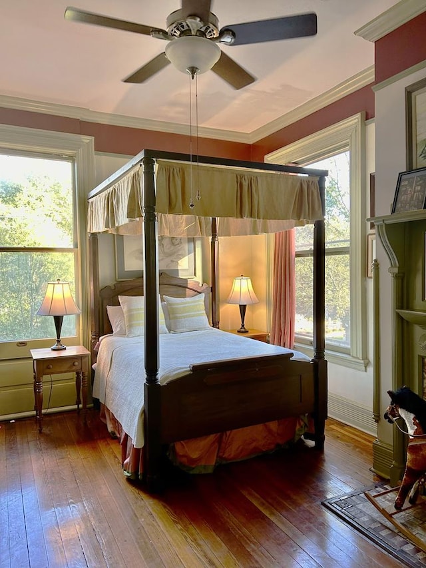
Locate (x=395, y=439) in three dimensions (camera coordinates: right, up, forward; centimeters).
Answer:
(118, -101, 269)

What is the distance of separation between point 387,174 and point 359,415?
2.09m

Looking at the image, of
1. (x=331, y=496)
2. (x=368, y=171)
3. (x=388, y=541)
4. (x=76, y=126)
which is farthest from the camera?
(x=76, y=126)

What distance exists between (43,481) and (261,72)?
3518 mm

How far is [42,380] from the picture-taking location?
13.3 feet

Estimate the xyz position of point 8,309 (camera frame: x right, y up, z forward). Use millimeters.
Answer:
(-1986, -253, 4039)

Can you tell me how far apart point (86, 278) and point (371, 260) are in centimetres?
279

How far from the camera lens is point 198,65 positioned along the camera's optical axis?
7.70ft

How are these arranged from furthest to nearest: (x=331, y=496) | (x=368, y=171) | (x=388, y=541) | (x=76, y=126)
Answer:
(x=76, y=126)
(x=368, y=171)
(x=331, y=496)
(x=388, y=541)

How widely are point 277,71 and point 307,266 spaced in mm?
1940

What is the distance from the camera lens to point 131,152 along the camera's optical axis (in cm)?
456

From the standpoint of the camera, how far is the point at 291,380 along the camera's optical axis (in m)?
3.15

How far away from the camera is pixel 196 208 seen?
2.69 m

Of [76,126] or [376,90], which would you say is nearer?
[376,90]

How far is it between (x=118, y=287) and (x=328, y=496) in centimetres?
283

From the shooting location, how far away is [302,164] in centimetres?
444

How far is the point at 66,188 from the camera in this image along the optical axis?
4.27 metres

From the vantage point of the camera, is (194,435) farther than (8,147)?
No

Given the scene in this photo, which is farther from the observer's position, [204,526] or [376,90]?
[376,90]

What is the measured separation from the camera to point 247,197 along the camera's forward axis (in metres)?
2.86

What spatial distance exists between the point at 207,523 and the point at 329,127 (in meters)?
3.43

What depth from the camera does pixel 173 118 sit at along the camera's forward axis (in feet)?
14.9

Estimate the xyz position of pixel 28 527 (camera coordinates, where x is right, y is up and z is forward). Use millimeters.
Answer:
(-1030, -1354, 2312)
